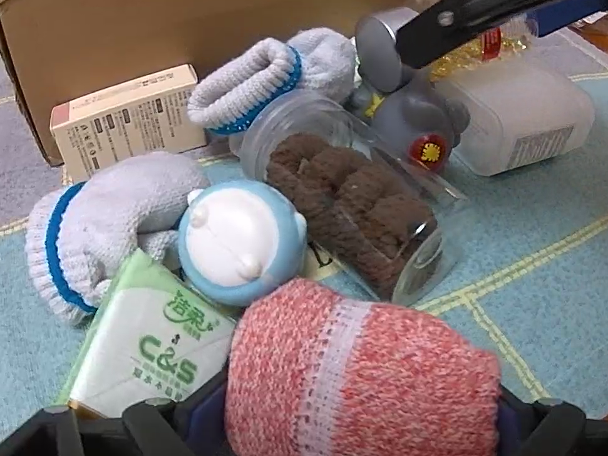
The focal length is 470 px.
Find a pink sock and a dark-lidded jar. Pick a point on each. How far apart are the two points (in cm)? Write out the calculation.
Pink sock: at (365, 396), depth ≈ 11.4 cm
Dark-lidded jar: at (383, 215), depth ≈ 16.4 cm
Offset across the image ≈ 5.1 cm
Depth offset = 16.4 - 11.4 = 5.0 cm
Straight-line distance = √(offset across the image² + depth offset²) = √(5.1² + 5.0²) = 7.1 cm
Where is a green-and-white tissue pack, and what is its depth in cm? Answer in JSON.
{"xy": [157, 339], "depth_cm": 12.9}
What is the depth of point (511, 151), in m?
0.22
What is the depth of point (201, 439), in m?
0.10
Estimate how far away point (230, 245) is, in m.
0.14
